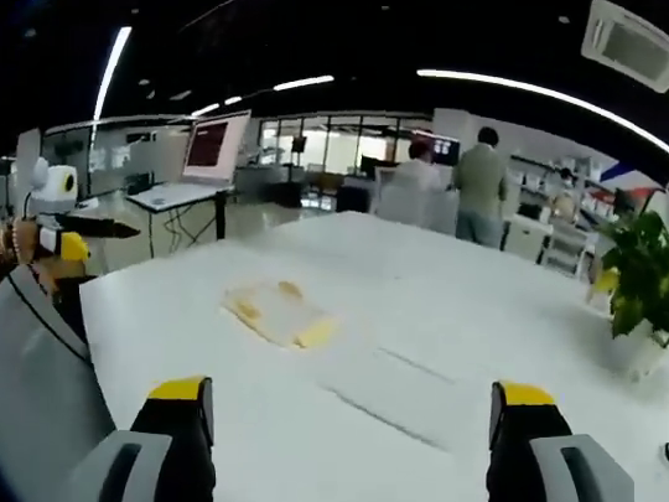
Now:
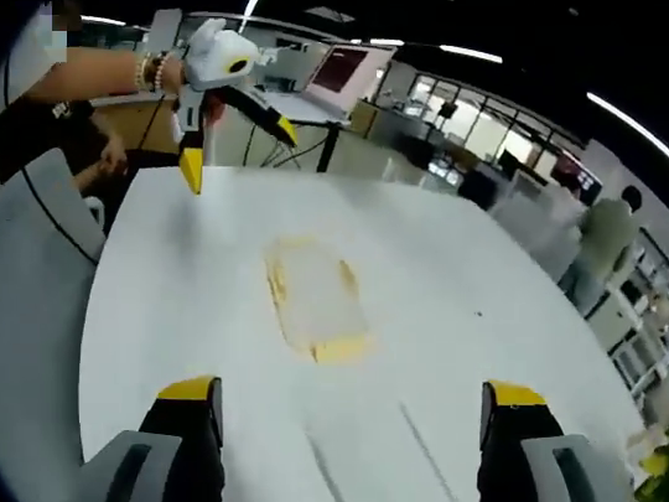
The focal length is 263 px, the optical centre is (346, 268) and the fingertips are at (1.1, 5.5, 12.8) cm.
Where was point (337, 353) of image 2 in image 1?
[318, 337]
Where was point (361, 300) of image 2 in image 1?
[310, 301]
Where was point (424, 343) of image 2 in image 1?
[372, 309]
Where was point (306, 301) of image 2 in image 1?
[274, 314]
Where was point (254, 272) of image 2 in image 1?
[221, 314]
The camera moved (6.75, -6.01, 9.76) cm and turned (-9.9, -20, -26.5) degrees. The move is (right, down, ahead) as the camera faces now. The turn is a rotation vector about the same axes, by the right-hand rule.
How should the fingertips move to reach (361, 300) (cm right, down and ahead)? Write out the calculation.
In image 1: (310, 301)
Lens distortion: small
Corrected for the turn = (310, 301) rotated by (9.9, 20, 26.5) degrees = (399, 258)
Parallax in y = 258 − 300 = -42 px
Pixels from centre = 258 − 268 = -10 px
Depth = (focal length × move down − pixels from centre × move ahead) / parallax = (263 × (-6.01) − (-10) × 9.76) / (-42) = (-1580.63 − (-97.6)) / (-42) = -1483.03 / (-42) = 35.3 cm
Right of the camera = (x − centre x) × depth / focal length = (361 − 346) × 35.3 / 263 = 2.0 cm
Down from the camera = (y − centre y) × depth / focal length = (300 − 268) × 35.3 / 263 = 4.3 cm
Offset = (right, down, depth) − fingertips = (2.0, 4.3, 35.3) − (1.1, 5.5, 12.8) = (0.9, -1.2, 22.5) cm
Between the fingers? no
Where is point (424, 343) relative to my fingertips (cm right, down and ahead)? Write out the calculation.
In image 1: (372, 309)
Lens distortion: too large to triangulate
Depth by eye ≈ 33.8 cm
Right of the camera ≈ 10.6 cm
Down from the camera ≈ 10.3 cm
Offset = (right, down, depth) − fingertips = (10.6, 10.3, 33.8) − (1.1, 5.5, 12.8) = (9.5, 4.8, 21.0) cm
Between the fingers? no
